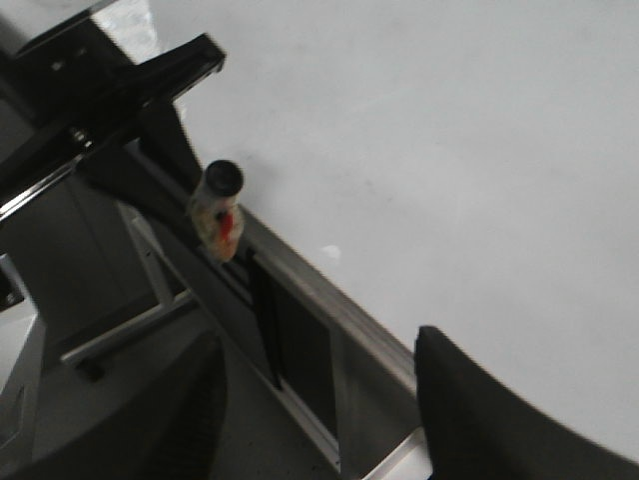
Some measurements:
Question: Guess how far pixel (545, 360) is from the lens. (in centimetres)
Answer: Estimated at 24.7 cm.

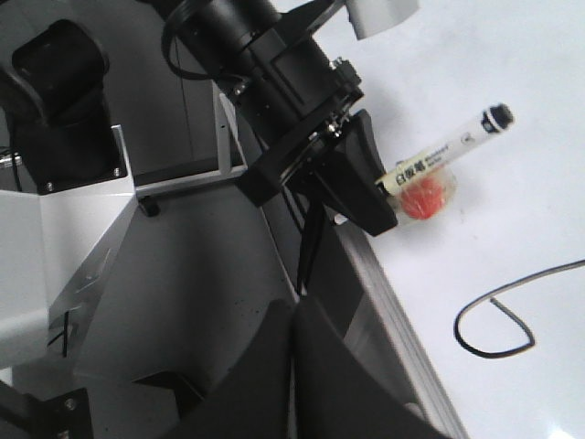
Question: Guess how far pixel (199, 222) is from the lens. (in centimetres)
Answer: Estimated at 136.4 cm.

